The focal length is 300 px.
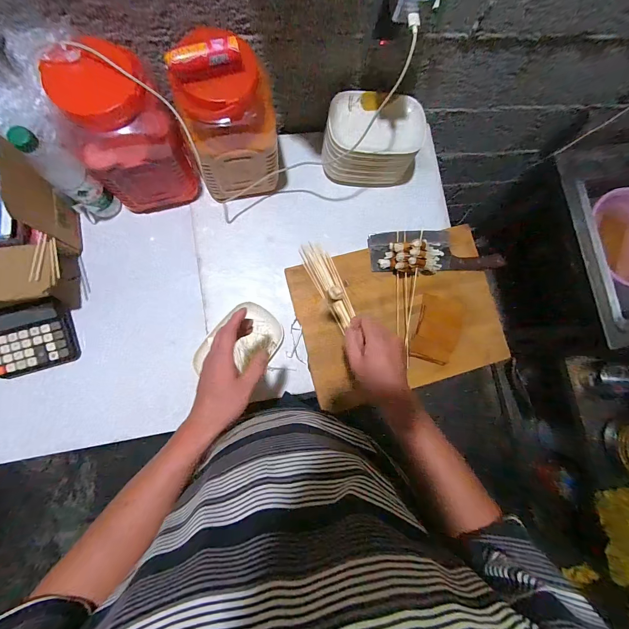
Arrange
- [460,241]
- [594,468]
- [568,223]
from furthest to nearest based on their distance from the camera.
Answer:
[594,468] → [568,223] → [460,241]

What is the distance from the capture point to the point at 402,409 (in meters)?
0.422

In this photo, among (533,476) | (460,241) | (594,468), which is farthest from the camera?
(533,476)

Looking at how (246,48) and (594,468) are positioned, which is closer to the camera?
(246,48)

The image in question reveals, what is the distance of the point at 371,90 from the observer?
0.614 meters

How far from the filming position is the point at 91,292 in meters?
0.637

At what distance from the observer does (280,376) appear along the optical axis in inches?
25.61

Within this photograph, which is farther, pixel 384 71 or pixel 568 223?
pixel 568 223

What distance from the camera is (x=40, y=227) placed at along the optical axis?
536 mm

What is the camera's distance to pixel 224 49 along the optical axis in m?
0.418

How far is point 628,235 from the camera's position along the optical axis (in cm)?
105.3

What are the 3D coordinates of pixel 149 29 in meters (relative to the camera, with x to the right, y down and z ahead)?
(-0.262, -0.450, 0.480)

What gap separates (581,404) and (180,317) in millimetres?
1476

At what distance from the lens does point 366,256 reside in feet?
2.215

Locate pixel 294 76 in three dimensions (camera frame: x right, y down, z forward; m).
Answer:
(-0.040, -0.468, 0.596)

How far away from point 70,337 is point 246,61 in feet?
1.942

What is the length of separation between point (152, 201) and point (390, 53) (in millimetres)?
539

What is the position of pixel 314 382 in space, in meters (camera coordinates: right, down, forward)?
(-0.001, 0.142, 0.639)

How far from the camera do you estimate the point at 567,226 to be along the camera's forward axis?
874 millimetres

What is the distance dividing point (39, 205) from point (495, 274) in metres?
1.323

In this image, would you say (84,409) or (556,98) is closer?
(84,409)

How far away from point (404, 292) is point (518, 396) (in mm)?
1221

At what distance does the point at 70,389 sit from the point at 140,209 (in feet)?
1.331
